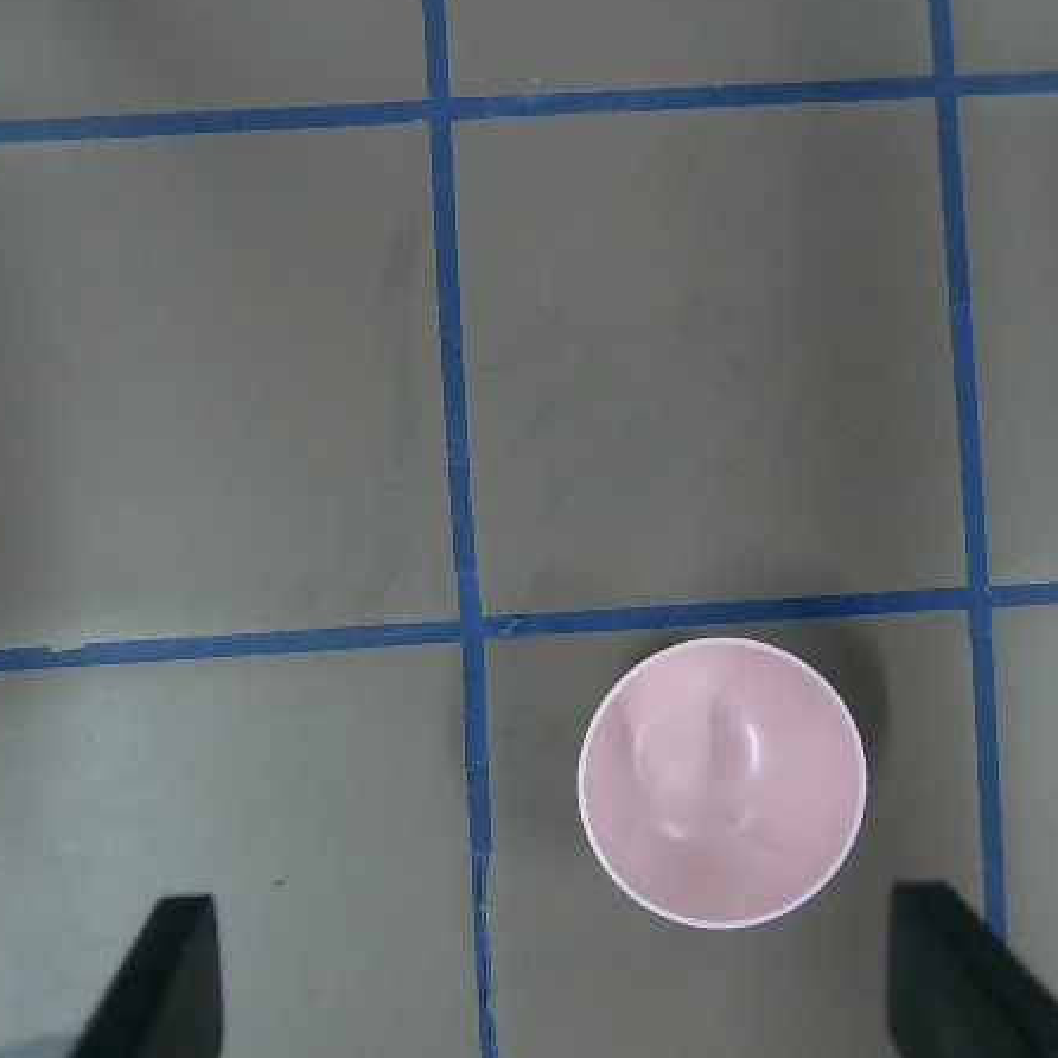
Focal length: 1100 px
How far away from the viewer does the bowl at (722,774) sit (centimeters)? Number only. 50.8
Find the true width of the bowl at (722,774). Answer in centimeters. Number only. 12.4
